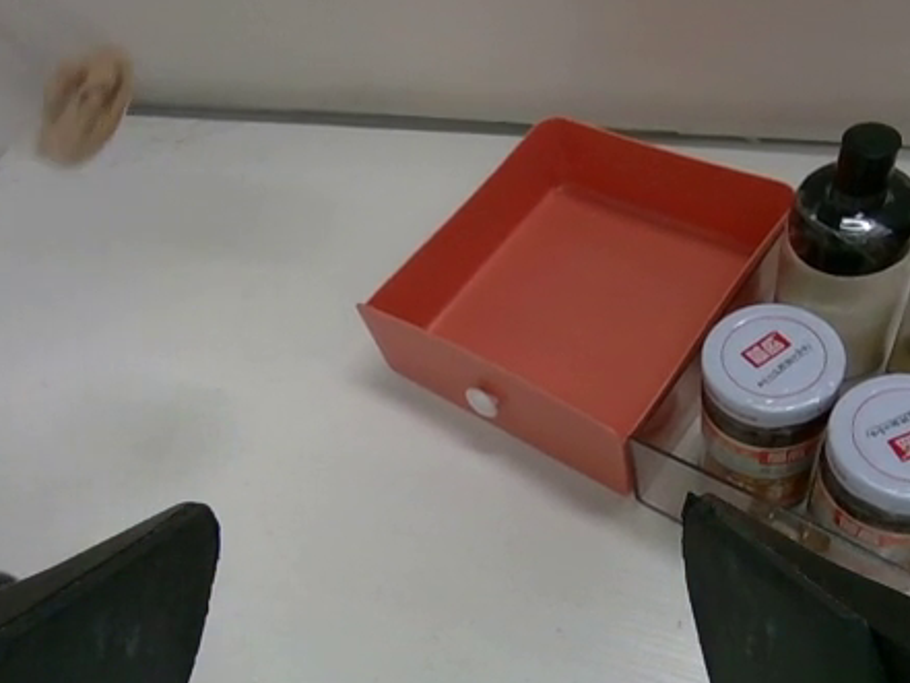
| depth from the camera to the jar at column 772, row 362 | 36 cm |
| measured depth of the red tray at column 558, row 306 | 53 cm |
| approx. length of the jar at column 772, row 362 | 9 cm |
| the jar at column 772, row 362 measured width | 6 cm |
